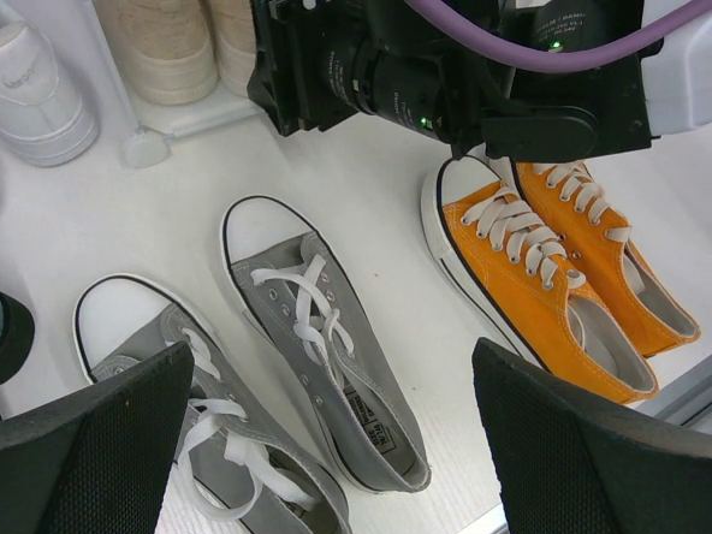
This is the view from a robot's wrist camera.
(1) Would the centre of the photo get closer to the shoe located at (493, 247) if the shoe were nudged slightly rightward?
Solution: no
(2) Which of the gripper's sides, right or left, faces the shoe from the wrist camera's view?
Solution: right
